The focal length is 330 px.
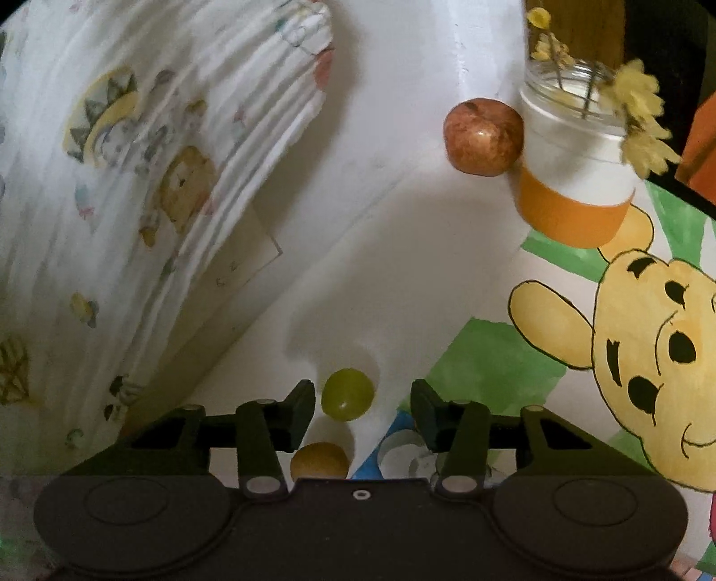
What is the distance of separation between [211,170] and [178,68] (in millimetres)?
47

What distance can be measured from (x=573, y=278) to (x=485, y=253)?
0.059 m

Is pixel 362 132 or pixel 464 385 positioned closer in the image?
pixel 464 385

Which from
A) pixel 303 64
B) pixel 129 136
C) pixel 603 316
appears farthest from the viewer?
pixel 603 316

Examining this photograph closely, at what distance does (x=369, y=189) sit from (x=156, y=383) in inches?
7.78

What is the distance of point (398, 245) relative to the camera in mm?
220

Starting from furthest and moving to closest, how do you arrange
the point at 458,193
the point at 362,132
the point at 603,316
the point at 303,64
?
the point at 458,193
the point at 362,132
the point at 603,316
the point at 303,64

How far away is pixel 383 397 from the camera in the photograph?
0.171 m

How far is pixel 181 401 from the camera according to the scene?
0.196 m

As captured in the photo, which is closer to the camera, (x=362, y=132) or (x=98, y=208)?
(x=98, y=208)

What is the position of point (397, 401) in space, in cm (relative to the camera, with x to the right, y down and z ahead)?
(1.8, 4.8, 16.8)

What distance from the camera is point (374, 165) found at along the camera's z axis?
22.6cm

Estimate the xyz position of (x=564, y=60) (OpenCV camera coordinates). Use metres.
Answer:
(0.114, -0.140, 0.123)

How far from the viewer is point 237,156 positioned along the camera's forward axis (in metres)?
0.127

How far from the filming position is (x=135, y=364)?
0.448ft

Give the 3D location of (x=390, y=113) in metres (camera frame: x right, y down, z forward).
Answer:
(0.020, -0.138, 0.209)

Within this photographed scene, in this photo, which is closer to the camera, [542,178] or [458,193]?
[542,178]

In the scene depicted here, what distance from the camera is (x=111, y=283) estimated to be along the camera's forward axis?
4.33 inches

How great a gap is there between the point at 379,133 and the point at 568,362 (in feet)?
0.626

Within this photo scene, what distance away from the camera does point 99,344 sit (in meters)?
0.119

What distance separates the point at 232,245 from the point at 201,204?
0.177 feet

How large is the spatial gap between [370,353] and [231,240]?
10.1 centimetres

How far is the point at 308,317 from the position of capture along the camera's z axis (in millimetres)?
208
